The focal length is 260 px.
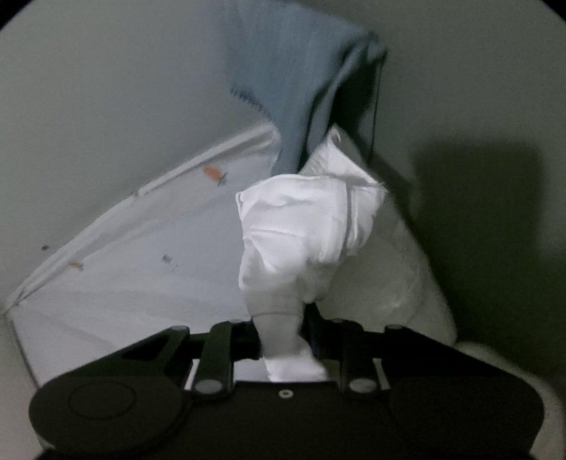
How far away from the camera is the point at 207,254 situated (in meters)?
0.578

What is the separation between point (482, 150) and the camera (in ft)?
0.309

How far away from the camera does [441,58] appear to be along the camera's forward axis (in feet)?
0.283

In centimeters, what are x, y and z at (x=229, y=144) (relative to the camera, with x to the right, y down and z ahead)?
(-13.3, -22.5, 55.4)

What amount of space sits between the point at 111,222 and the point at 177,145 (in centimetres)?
27.2

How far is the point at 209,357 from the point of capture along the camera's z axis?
6.9cm

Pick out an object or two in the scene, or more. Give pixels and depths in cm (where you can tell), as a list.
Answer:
- blue-grey garment [301, 81]
- bunched white garment [304, 230]
- pale printed sheet [142, 255]: 58.7 cm

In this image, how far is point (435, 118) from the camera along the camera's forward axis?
0.388 ft

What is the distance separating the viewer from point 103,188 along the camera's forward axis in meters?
0.576

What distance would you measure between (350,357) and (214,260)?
21.27 inches

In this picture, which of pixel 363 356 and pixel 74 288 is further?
pixel 74 288

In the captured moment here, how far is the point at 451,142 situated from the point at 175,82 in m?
0.515

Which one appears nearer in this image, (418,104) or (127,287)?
(418,104)

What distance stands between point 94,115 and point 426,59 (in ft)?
1.852

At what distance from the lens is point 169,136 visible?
0.553 m

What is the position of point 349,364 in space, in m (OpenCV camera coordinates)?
(0.017, 0.033, 0.065)

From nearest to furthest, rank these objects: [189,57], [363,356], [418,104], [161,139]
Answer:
[363,356], [418,104], [189,57], [161,139]

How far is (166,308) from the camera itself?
1.898 ft
